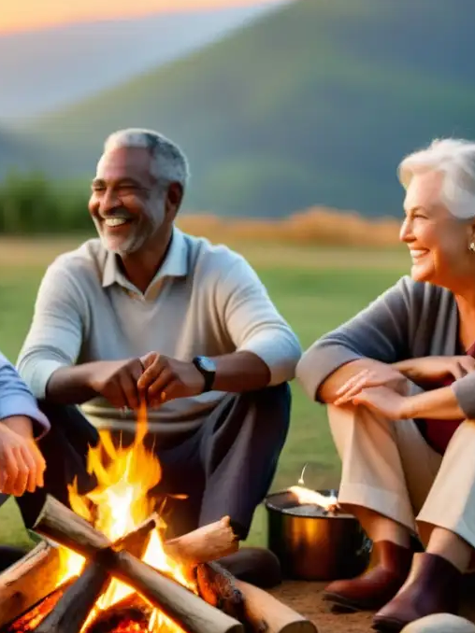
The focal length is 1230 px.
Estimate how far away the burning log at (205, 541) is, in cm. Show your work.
Endpoints: (168, 556), (233, 530)
Actual size ≈ 19.2 cm
Apparent size = sqrt((233 - 168)^2 + (556 - 530)^2) = 70 px
Depth = focal length * actual size / apparent size = 1230 * 19.2 / 70 = 337.4 cm
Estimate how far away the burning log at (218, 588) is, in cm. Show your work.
Endpoints: (193, 572), (243, 609)
Actual size ≈ 17.0 cm
Apparent size = sqrt((243 - 193)^2 + (609 - 572)^2) = 62 px
Depth = focal length * actual size / apparent size = 1230 * 17.0 / 62 = 337.3 cm
